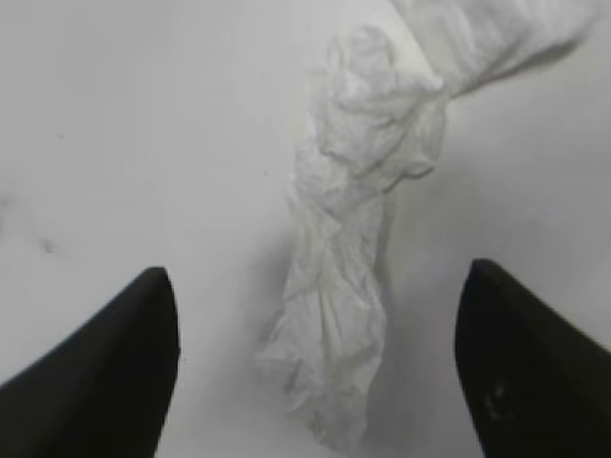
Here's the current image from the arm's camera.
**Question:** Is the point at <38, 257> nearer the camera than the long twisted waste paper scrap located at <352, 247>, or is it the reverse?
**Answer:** That's the long twisted waste paper scrap located at <352, 247>.

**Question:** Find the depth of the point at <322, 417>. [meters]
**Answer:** The depth is 0.178 meters.

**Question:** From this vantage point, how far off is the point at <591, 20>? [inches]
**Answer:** Depth: 5.8 inches.

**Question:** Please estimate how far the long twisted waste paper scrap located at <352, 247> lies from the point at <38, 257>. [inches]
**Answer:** It's about 4.3 inches.

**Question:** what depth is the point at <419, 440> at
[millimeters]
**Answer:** I'd say 181 millimeters.

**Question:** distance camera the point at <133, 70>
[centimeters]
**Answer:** Depth: 17.9 centimeters.

